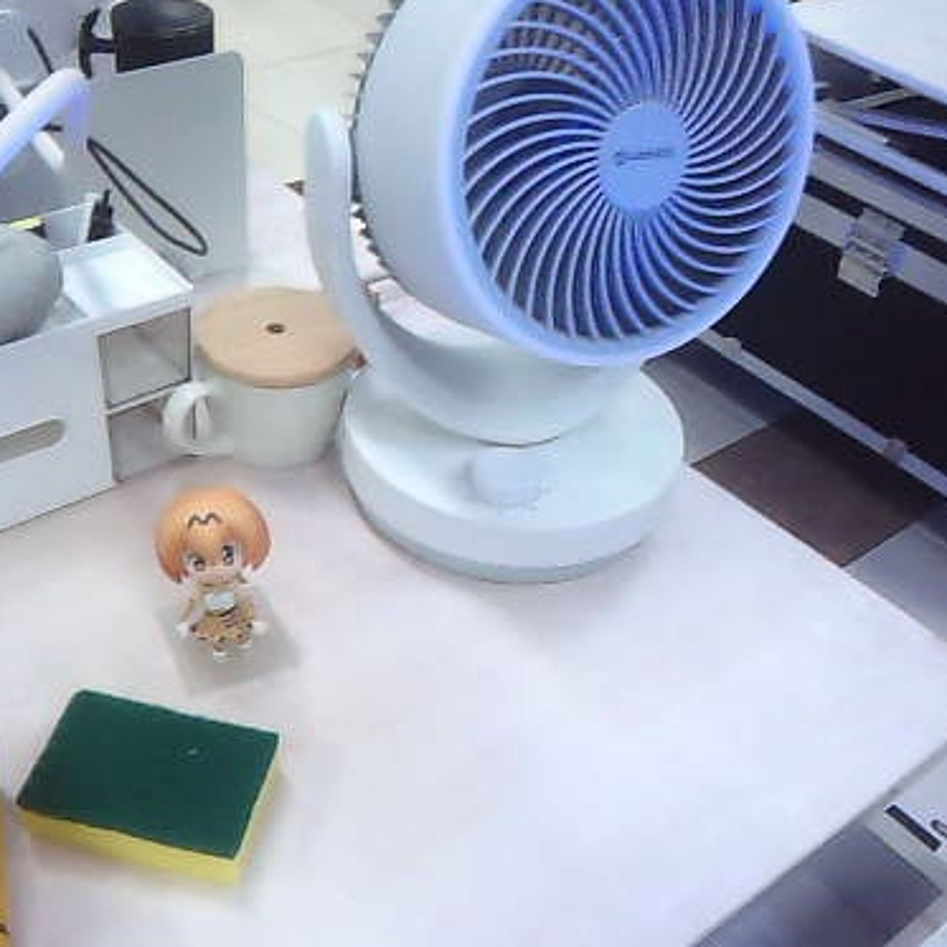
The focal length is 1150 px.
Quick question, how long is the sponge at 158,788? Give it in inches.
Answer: 4.2 inches.
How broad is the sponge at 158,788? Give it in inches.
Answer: 2.8 inches.
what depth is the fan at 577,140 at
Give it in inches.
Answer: 20.3 inches.
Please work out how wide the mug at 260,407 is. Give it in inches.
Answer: 3.5 inches.
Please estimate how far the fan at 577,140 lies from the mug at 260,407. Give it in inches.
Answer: 9.9 inches.
